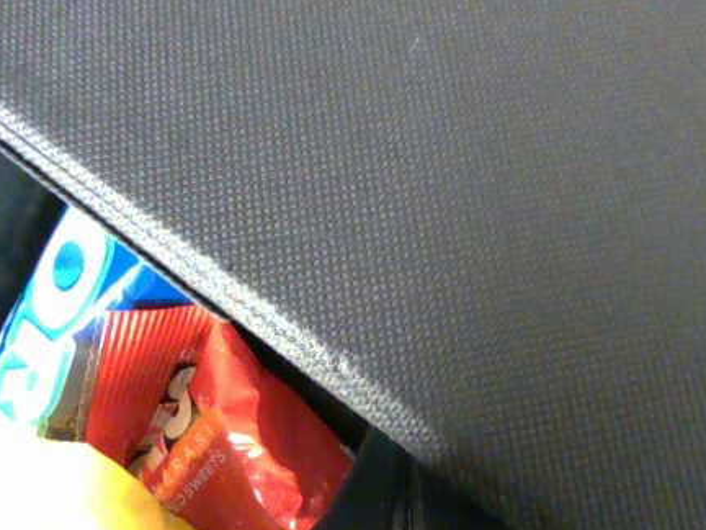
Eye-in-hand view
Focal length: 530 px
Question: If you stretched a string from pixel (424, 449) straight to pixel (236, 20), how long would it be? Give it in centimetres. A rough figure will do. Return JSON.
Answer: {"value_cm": 7}

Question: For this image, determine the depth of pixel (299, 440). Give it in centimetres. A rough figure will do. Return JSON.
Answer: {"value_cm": 13}

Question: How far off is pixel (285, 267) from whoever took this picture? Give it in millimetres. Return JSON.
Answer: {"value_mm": 78}

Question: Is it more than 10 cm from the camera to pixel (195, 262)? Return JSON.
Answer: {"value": false}

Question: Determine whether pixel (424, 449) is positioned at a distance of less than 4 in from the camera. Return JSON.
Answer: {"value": true}

